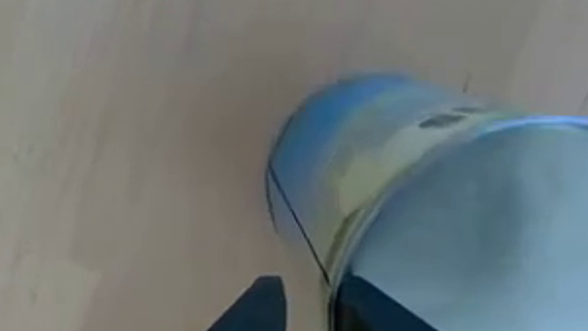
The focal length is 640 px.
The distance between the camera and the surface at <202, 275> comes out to 8 inches.
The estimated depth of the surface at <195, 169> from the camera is 8 inches.
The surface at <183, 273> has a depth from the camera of 8 inches.
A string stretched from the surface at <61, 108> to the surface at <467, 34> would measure 5 inches.
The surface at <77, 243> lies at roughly 8 inches from the camera.
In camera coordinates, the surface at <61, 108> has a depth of 7 inches.
